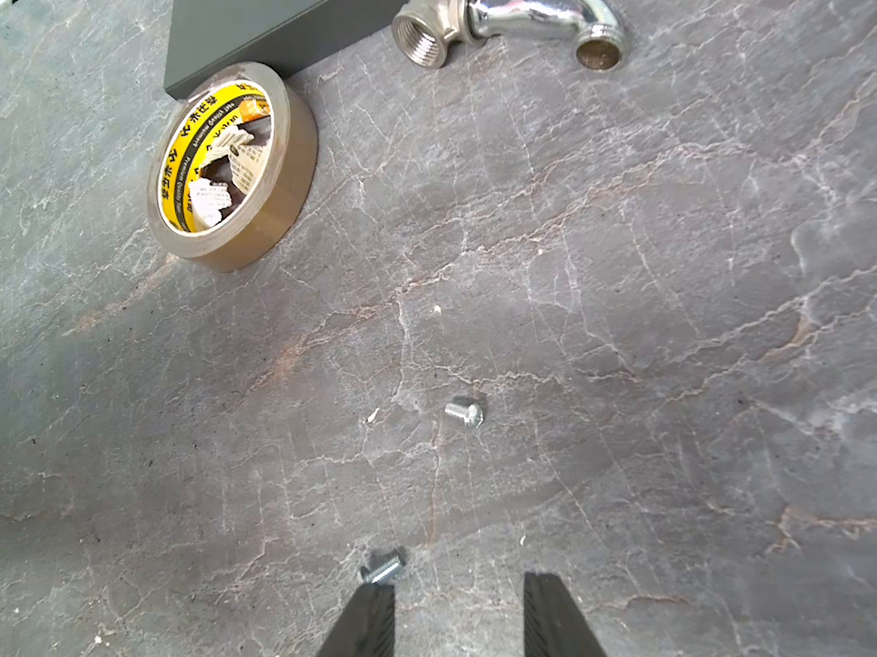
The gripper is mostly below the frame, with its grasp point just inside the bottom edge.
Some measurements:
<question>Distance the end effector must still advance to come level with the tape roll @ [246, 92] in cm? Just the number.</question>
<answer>22.2</answer>
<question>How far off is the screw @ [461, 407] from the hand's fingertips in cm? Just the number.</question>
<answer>8.2</answer>
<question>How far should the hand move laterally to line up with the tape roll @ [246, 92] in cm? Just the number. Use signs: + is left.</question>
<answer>11.7</answer>
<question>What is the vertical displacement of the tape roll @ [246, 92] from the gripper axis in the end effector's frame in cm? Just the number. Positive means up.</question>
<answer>8.9</answer>
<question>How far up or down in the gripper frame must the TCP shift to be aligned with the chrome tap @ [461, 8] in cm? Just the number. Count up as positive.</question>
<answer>11.8</answer>
